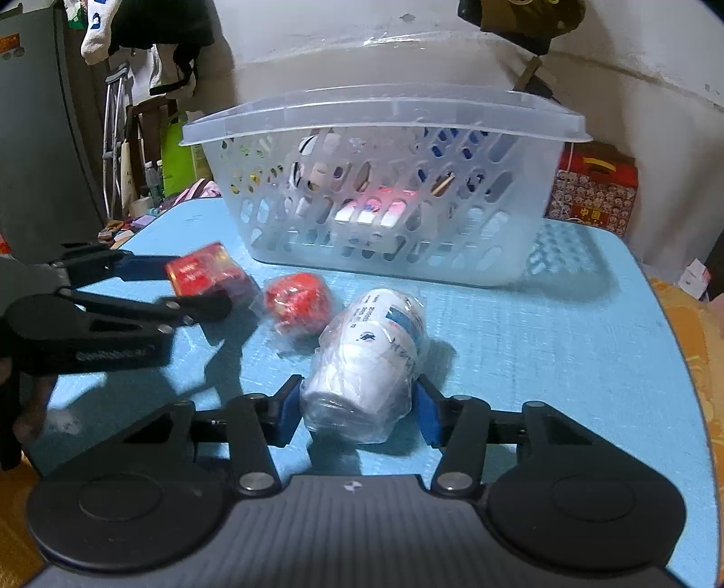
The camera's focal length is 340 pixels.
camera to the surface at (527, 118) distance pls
~13.8 centimeters
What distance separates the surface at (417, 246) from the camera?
~22.5 centimeters
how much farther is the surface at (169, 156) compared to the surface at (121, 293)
~68.3 centimeters
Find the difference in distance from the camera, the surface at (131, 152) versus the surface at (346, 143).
~100.6 centimeters
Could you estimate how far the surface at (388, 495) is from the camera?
~5.3 centimeters
